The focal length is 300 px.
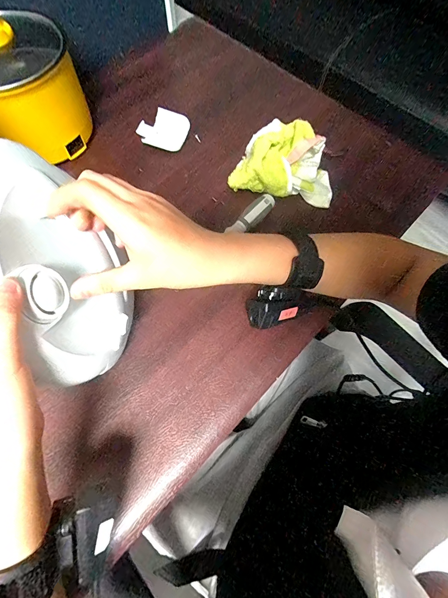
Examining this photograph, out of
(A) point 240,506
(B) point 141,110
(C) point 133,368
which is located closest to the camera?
(C) point 133,368

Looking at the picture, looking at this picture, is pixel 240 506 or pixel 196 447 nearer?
pixel 196 447

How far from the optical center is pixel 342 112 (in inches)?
15.29

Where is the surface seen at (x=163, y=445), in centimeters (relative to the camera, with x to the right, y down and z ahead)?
(-6.5, 15.7, 32.6)

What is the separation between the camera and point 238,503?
18.21 inches

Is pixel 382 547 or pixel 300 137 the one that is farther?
pixel 300 137

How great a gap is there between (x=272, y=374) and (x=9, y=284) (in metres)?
0.273

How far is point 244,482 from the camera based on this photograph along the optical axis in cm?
47.8

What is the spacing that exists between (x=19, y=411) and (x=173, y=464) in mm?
183

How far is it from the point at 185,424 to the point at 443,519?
0.231 meters

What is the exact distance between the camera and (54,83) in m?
0.415

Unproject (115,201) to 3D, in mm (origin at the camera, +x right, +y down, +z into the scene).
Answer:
(-79, -70, 220)

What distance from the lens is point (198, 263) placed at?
0.822 feet

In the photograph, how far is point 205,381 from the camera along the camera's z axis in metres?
0.352

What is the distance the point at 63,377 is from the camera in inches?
9.72

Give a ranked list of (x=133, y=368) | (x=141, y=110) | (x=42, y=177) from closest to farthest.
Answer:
(x=42, y=177)
(x=133, y=368)
(x=141, y=110)

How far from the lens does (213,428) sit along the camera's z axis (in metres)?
0.334

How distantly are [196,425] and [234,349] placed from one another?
0.312 ft

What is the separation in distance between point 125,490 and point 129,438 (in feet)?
0.157

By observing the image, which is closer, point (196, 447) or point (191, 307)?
point (196, 447)

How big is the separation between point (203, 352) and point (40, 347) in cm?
18.2

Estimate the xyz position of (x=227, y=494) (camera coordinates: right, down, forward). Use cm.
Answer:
(0.5, 30.1, 46.8)

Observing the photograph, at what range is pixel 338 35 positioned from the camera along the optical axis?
0.285 meters
